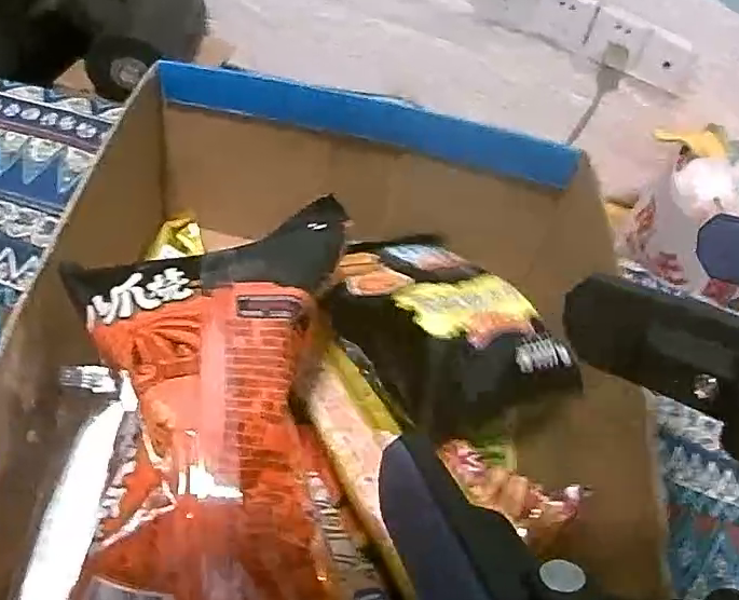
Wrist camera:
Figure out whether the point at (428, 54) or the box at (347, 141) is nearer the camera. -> box at (347, 141)
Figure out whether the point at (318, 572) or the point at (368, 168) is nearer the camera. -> point at (318, 572)
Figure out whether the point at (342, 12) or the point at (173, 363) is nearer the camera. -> point at (173, 363)
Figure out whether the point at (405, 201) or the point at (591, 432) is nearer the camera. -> point at (591, 432)
